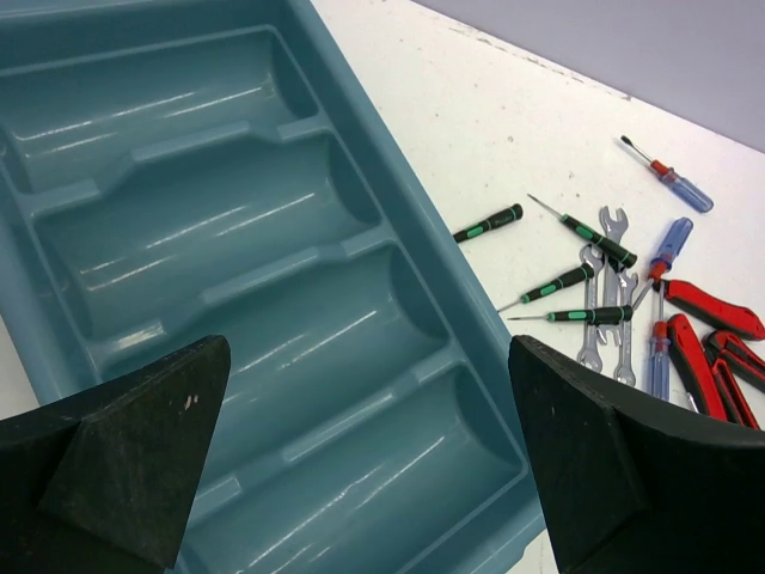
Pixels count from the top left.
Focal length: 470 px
The side-to-side move that centers the gripper on the teal-blue tray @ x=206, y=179 is 14.1 centimeters left.
Looking through the camera, the green-marked screwdriver @ x=601, y=316 is about 50.0 centimeters away.
To bring the tool in line with the green-marked screwdriver @ x=601, y=316, nudge it right.
